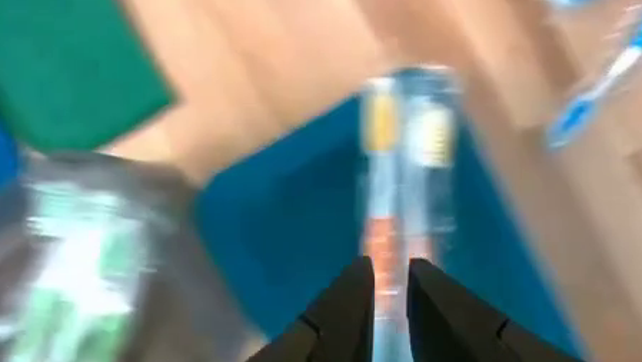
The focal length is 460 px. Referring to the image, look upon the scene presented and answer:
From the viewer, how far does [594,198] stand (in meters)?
0.24

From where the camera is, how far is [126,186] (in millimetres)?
214

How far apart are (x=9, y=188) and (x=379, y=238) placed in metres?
0.24

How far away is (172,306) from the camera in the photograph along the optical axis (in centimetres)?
28.7

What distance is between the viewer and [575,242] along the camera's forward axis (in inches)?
9.77

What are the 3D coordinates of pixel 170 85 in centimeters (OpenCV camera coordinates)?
(-8.7, -5.5, 28.0)

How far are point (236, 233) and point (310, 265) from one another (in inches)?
2.46

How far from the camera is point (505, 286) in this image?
0.25m

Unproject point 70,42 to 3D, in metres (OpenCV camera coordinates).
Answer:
(-0.146, -0.081, 0.285)

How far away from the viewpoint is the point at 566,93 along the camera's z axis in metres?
0.24

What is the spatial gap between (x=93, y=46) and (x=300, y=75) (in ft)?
0.41

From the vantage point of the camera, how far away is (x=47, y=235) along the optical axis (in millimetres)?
219

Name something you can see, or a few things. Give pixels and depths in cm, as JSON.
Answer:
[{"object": "toothbrush", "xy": [383, 251], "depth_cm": 20.6}]

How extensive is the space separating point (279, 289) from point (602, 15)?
0.22 m

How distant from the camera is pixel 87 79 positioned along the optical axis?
0.936 ft

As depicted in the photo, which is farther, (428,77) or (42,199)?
(42,199)

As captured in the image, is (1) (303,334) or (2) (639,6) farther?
(2) (639,6)

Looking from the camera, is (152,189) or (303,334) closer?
(303,334)
